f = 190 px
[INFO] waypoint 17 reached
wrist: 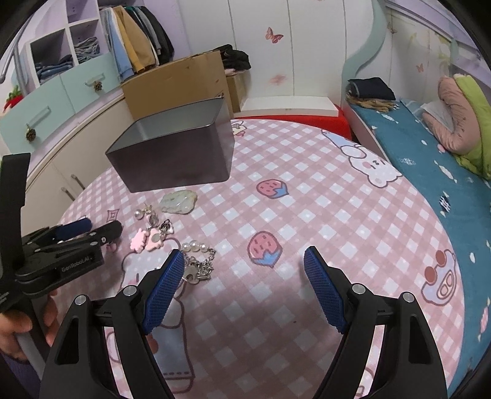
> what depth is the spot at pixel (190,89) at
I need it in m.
It's about 0.669 m away.
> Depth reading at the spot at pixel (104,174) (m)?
About 0.285 m from the camera.
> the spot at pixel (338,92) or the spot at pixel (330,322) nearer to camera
It's the spot at pixel (330,322).
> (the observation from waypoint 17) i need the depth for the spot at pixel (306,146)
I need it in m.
Its depth is about 0.227 m.
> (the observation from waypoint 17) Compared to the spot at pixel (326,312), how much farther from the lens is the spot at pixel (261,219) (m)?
About 0.091 m.
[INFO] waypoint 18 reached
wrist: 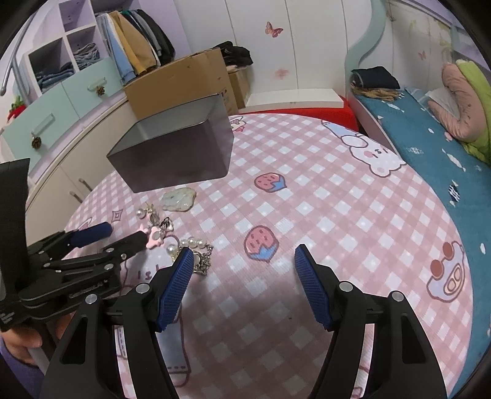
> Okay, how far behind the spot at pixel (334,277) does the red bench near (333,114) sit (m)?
The gap is 0.898 m.
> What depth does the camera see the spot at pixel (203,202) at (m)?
That's 0.189 m.
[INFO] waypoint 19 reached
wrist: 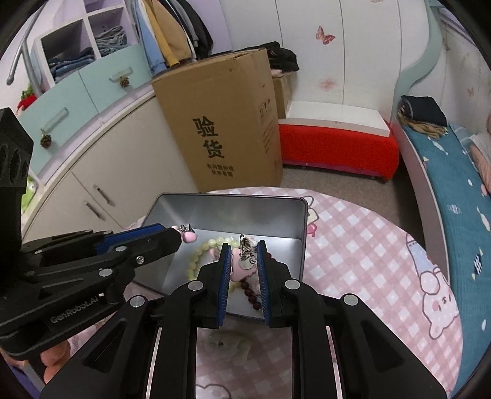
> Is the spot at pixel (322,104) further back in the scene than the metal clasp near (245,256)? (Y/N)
Y
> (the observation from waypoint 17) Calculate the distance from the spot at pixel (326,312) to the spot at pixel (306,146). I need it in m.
About 0.202 m apart.
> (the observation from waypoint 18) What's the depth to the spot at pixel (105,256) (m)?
It's 0.110 m away.
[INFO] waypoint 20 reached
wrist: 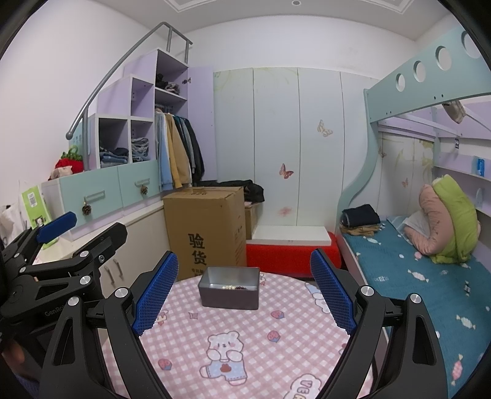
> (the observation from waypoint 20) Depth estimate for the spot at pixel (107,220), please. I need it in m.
About 0.820 m.
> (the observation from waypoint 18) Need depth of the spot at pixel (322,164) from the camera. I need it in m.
0.185 m, roughly.
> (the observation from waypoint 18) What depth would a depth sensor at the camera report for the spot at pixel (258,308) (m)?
The camera is 0.113 m from the spot at pixel (258,308).
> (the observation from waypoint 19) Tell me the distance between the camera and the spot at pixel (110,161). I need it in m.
Around 0.597 m.
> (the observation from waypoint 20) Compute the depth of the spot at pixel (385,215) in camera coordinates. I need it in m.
1.455 m, roughly.
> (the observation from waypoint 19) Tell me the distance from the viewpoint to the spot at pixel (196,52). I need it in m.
It's 0.861 m away.
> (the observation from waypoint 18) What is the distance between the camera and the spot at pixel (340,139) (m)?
I'd estimate 0.205 m.
